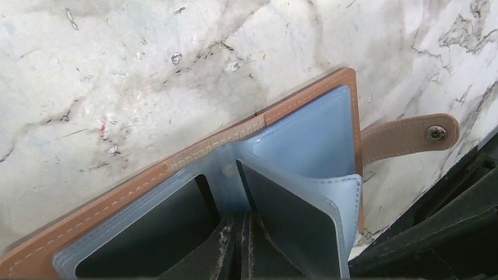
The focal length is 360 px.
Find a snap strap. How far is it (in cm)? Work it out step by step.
Position in the image: (404, 136)
Edge pixels: (404, 119), (412, 153)
Span in the image = √((412 - 404)² + (153 - 119)²) = 35 px
Real span ≈ 1.9 cm
Depth = focal length × real span / span in the image = 360 × 1.9 / 35 = 19.5 cm
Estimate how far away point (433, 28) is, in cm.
21.3
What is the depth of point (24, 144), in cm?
9.7
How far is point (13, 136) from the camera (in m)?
0.095
